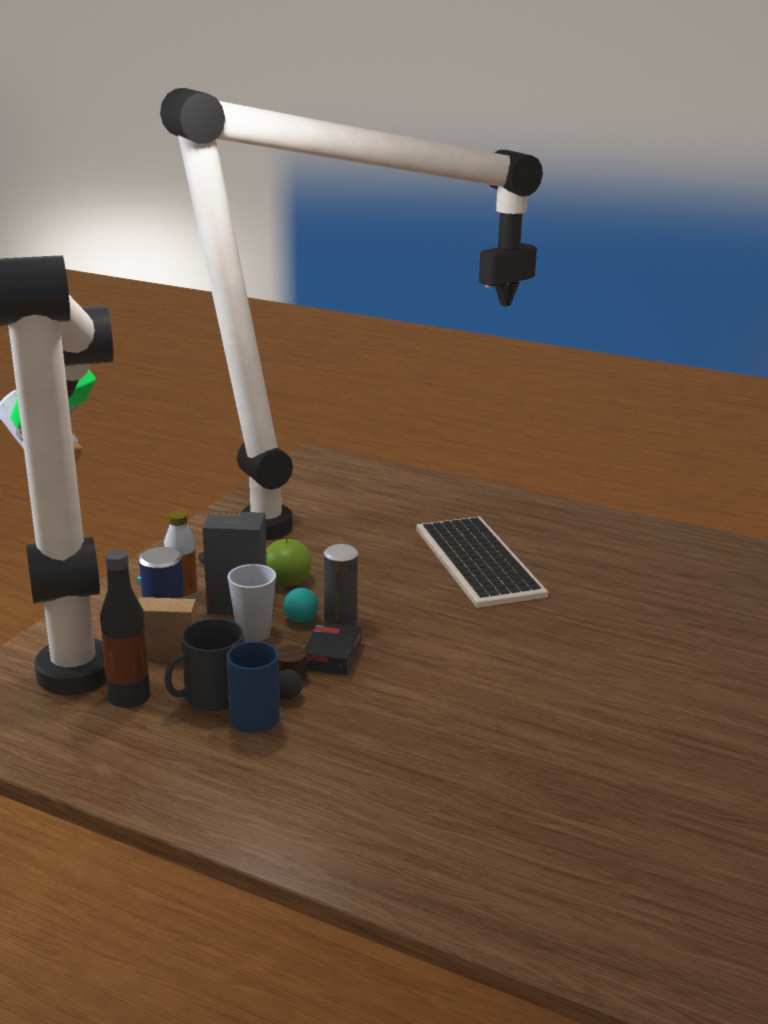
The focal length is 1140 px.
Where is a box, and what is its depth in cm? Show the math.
Position in the image: (230, 552)
Endpoints: (204, 562), (266, 561)
Span in pixels = sqrt((266 - 204)^2 + (562 - 561)^2) = 62 px
Actual span: about 9.8 cm
Depth = focal length * actual span / span in pixels = 1140 * 9.8 / 62 = 180.2 cm
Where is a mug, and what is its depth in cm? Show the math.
Position in the image: (253, 686)
Endpoints: (252, 641), (254, 732)
Span in pixels = sqrt((254 - 252)^2 + (732 - 641)^2) = 91 px
Actual span: about 12.5 cm
Depth = focal length * actual span / span in pixels = 1140 * 12.5 / 91 = 156.6 cm
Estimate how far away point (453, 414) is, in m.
5.181
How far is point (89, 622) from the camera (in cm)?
164.3
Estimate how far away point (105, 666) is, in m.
1.606
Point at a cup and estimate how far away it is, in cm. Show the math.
Position in the image: (253, 599)
Endpoints: (232, 603), (272, 603)
Span in pixels = 272 - 232 = 40 px
Actual span: about 6.1 cm
Depth = focal length * actual span / span in pixels = 1140 * 6.1 / 40 = 173.8 cm
